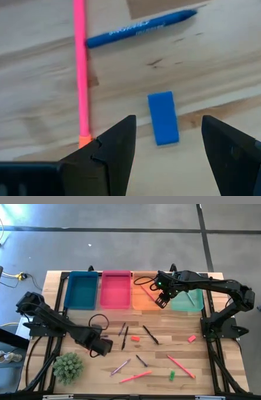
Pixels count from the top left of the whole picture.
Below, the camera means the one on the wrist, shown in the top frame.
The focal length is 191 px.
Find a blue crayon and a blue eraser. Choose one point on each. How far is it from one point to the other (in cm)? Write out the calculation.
Blue crayon: pixel (141, 27), depth ≈ 14.7 cm
Blue eraser: pixel (163, 118), depth ≈ 16.4 cm
Gap in the image plane ≈ 7.4 cm
Depth gap = 16.4 - 14.7 = 1.7 cm
Total distance = √(gap in the image plane² + depth gap²) = √(7.4² + 1.7²) = 7.6 cm
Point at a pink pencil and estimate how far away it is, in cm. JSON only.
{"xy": [80, 66], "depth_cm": 15.3}
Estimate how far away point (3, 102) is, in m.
0.156
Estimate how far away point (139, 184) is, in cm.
18.3
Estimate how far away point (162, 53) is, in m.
0.156
